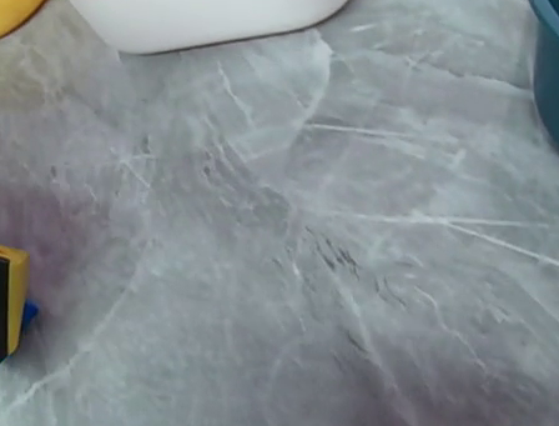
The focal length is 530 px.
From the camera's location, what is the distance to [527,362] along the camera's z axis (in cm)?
15.4

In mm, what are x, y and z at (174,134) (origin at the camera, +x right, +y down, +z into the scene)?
(-46, -36, 232)

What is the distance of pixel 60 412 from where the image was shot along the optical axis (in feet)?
0.588

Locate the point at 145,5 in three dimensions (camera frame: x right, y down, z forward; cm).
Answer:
(-5.7, -9.5, 21.8)

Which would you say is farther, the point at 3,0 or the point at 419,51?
the point at 3,0

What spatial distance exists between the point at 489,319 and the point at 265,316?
3.09 inches

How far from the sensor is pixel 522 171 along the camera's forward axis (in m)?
0.187

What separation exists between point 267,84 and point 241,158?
0.041 metres

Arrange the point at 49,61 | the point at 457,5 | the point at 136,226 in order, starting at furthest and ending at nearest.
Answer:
the point at 49,61 → the point at 457,5 → the point at 136,226

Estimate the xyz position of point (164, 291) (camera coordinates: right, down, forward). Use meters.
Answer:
(-0.043, 0.029, 0.195)

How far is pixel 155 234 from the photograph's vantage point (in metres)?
0.208

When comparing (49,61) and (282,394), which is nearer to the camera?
(282,394)

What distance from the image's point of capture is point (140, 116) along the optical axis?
9.55 inches

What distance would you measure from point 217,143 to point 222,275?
61mm

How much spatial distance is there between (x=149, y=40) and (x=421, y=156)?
139 millimetres

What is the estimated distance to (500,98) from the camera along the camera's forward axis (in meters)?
0.205

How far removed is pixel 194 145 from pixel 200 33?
5.8 cm

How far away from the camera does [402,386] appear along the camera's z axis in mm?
160

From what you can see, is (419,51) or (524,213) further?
(419,51)

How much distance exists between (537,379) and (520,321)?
20 millimetres

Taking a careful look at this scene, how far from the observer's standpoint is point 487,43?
22.1 cm

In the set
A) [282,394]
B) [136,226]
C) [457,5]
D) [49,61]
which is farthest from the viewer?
[49,61]

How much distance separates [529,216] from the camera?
0.178 m
